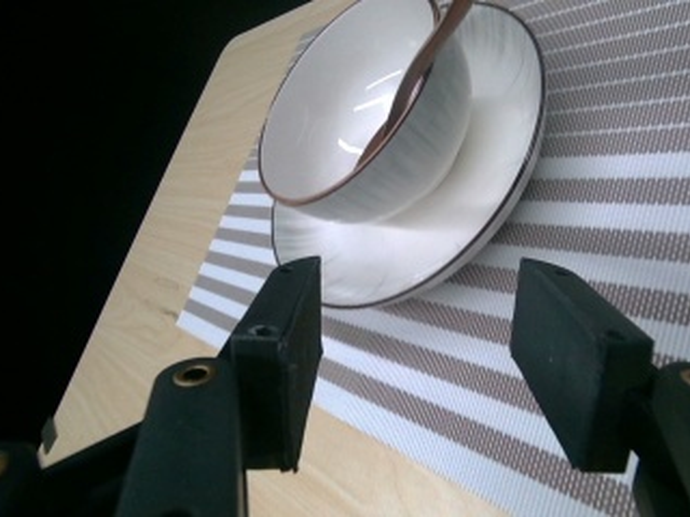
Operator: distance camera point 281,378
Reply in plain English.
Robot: 2.9 inches.
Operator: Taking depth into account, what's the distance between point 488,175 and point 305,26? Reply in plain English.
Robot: Estimated: 12.7 inches.
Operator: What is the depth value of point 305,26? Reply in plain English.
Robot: It's roughly 18.3 inches from the lens.
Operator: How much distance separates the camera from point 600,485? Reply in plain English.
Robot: I'd say 6.0 inches.
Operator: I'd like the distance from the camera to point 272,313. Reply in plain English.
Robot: I'd estimate 3.2 inches.
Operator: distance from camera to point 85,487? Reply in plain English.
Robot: The camera is 2.5 inches from point 85,487.
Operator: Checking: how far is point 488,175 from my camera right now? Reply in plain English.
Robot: That's 8.9 inches.
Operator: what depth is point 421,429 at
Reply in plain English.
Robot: Roughly 8.3 inches from the viewpoint.
